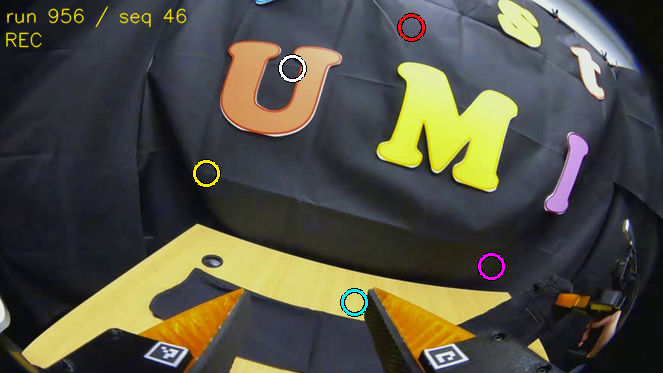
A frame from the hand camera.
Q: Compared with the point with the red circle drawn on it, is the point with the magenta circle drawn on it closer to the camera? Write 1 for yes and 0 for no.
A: 0
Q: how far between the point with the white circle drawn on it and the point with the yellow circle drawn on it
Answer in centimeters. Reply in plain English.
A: Best guess: 40.3 centimetres.
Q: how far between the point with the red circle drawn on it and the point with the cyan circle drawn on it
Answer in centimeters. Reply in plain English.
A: ~81.4 centimetres
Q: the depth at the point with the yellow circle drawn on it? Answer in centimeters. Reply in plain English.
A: I'd say 63.1 centimetres.
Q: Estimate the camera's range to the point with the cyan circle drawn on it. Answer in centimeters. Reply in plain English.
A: The depth is 50.9 centimetres.
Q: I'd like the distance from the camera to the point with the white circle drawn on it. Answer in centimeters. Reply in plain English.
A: About 56.9 centimetres from the camera.
